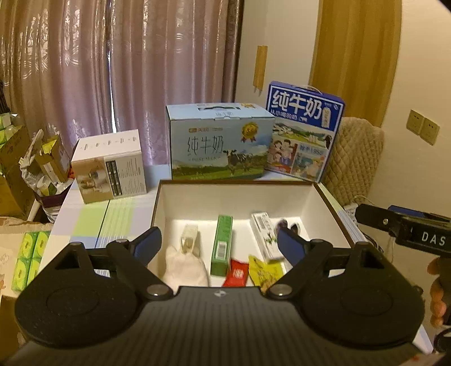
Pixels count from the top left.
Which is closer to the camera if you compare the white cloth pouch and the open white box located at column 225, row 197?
The white cloth pouch
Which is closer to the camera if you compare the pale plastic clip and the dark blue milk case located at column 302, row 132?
The pale plastic clip
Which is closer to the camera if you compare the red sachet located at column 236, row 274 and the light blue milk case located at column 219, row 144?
The red sachet
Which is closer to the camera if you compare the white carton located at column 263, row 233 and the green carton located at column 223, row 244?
The green carton
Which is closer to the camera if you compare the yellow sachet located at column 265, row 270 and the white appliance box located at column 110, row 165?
The yellow sachet
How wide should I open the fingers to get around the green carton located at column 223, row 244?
3.1 cm
